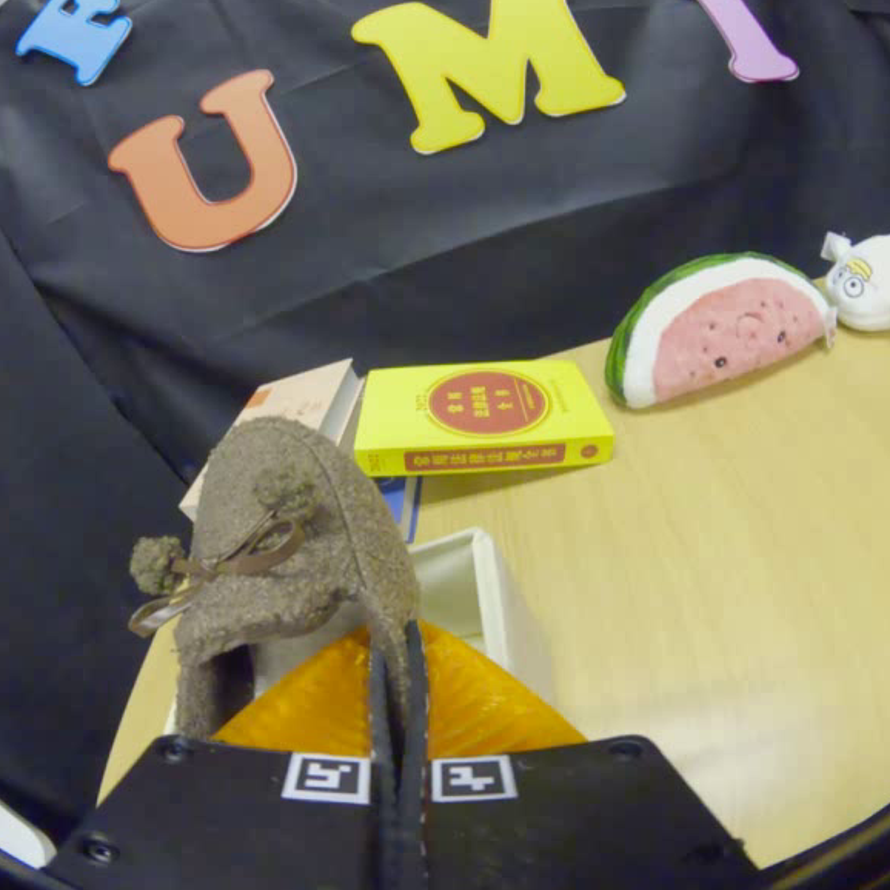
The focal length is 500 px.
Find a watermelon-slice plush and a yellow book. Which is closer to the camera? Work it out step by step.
Watermelon-slice plush: at (735, 310), depth ≈ 45.8 cm
Yellow book: at (461, 418), depth ≈ 51.2 cm
Depths: 45.8 < 51.2
Answer: watermelon-slice plush
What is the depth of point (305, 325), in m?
0.835
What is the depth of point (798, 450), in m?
0.384
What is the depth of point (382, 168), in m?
0.691
